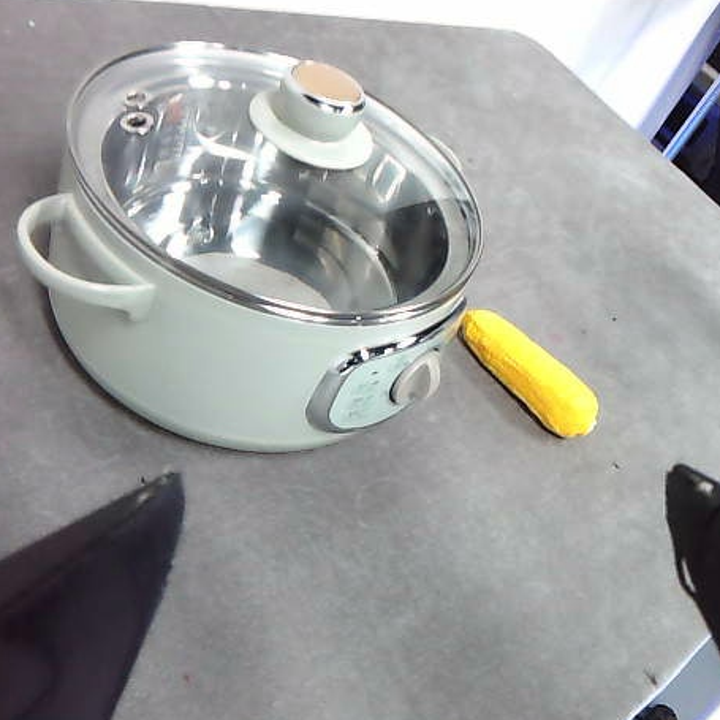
> After applying np.flipud to the image, which would appear lower, the yellow corn or the lid?
The lid.
> If the arm carries something sideways from the knob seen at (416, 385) to the yellow corn, which direction does it move across the picture, right or left?
Right.
> If the knob were shoved sideways into the lid, which side of the knob would take the hit, left or right, as the camera sees it?
Left.
> Poking the yellow corn so it moves away from the image's vertical centre line: right or left side?
Left.
> If a printed copy of the photo were rotated by 180 degrees once, where would the lid be, left or right?
Right.
